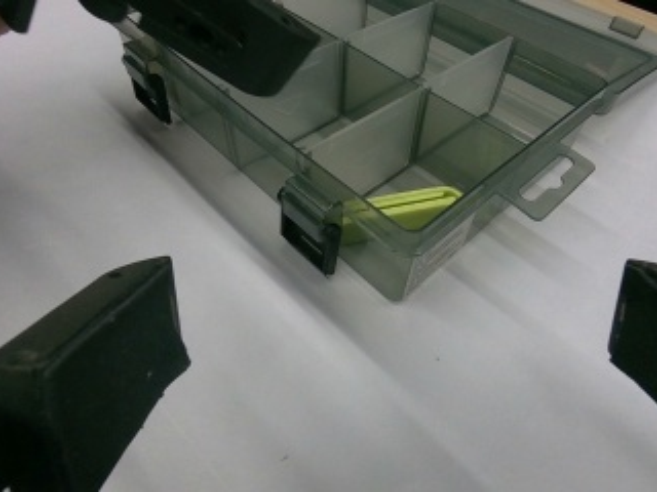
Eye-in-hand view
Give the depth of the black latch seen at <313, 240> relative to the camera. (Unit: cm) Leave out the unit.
16.1
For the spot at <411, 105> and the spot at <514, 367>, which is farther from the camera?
spot at <411, 105>
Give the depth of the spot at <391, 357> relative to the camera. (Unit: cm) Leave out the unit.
14.8
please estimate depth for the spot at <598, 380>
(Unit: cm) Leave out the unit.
14.3
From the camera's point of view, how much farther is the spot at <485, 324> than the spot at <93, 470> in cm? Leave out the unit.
9.3
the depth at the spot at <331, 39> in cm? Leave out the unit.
20.3
